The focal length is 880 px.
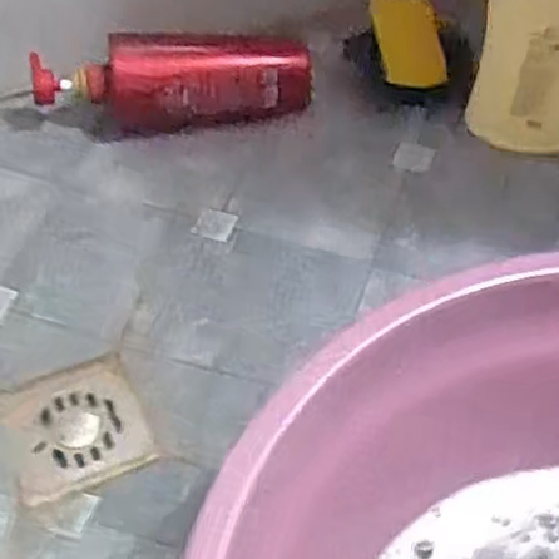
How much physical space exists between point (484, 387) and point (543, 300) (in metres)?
0.069

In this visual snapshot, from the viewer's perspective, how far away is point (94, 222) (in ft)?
2.560

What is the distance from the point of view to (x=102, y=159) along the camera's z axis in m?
0.827

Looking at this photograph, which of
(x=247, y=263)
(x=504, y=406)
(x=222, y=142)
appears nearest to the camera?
(x=504, y=406)

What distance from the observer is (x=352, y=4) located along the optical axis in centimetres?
97.7

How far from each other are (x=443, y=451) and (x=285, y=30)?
0.602 m

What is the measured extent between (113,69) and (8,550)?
43.5 centimetres

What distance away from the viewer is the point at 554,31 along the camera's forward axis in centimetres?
74.8

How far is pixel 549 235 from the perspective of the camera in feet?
2.587

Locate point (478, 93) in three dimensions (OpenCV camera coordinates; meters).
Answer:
(0.182, -0.170, 0.804)

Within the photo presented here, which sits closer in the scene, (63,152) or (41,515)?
(41,515)

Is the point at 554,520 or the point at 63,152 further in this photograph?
the point at 63,152

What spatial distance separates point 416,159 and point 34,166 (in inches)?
14.25

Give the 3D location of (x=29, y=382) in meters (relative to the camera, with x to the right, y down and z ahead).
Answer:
(-0.194, 0.080, 0.685)

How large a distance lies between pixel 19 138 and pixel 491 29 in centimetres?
45.3

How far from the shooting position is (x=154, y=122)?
0.844 meters

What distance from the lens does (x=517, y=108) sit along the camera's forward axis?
80.5 cm

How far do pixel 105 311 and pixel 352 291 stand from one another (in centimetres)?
20.4

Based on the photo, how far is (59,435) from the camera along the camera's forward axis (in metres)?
0.658

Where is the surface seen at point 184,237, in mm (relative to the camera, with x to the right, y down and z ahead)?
(-82, -37, 766)

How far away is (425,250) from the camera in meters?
0.762

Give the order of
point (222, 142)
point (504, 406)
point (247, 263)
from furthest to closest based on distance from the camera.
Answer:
point (222, 142), point (247, 263), point (504, 406)

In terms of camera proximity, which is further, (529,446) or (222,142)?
(222,142)
